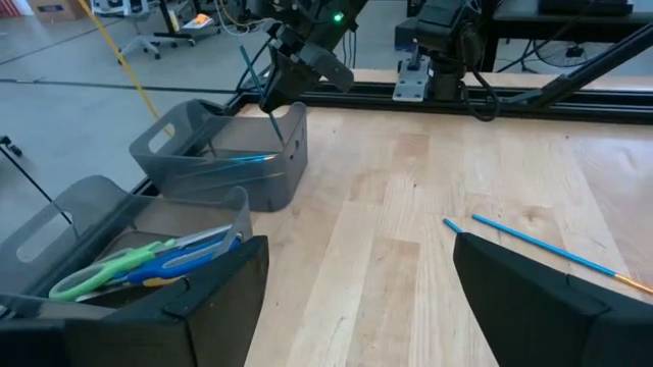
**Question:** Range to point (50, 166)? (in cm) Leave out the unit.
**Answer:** 211

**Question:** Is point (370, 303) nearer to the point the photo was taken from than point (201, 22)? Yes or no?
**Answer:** Yes

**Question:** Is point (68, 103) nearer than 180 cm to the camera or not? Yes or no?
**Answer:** No

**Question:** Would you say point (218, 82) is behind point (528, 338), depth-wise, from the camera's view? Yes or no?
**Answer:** Yes

